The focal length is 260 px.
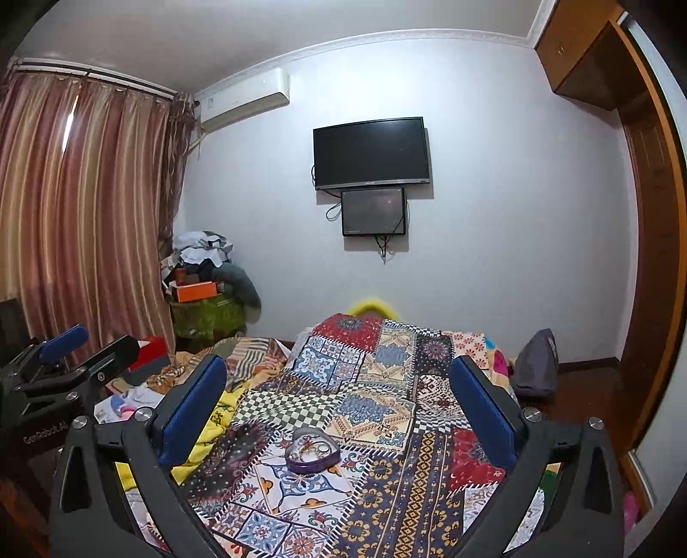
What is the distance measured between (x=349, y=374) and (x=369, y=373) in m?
0.07

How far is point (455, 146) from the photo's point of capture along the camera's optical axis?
4.533 ft

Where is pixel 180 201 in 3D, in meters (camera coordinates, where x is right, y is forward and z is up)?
(-1.453, 2.102, 0.777)

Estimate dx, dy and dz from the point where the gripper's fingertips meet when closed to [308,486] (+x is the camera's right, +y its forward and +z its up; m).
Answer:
(-0.046, 0.222, -0.305)

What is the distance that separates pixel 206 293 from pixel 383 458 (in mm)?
1588

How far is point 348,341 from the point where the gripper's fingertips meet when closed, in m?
0.85

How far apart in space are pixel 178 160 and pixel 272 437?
7.869ft

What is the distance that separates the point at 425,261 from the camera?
158.8 centimetres

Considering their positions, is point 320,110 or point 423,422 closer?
point 423,422

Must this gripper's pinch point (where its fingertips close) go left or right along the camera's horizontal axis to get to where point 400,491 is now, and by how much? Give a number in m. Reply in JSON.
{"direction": "right", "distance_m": 0.110}

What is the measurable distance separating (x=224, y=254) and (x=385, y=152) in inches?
52.07

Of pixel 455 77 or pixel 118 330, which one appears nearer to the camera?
pixel 455 77

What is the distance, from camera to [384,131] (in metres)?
1.45

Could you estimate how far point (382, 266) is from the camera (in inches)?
66.31

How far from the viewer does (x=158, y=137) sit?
1.67 metres

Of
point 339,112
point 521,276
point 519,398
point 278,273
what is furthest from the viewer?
point 278,273

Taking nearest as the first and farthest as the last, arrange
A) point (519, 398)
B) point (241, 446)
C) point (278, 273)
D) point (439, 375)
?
1. point (241, 446)
2. point (439, 375)
3. point (519, 398)
4. point (278, 273)

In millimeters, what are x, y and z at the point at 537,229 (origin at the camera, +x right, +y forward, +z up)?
(1285, 1298, 345)

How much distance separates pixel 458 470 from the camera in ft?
1.14

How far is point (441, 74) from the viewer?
4.221ft

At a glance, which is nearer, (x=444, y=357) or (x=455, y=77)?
(x=444, y=357)

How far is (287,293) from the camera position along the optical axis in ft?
6.36

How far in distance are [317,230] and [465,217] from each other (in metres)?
0.97

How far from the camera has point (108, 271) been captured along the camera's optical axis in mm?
1377

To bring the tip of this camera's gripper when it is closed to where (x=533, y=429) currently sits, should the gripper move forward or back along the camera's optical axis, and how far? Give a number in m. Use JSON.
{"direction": "back", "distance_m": 0.068}

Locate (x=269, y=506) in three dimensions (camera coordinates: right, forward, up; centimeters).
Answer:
(-10.3, 29.7, -34.9)

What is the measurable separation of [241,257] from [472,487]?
2046 mm
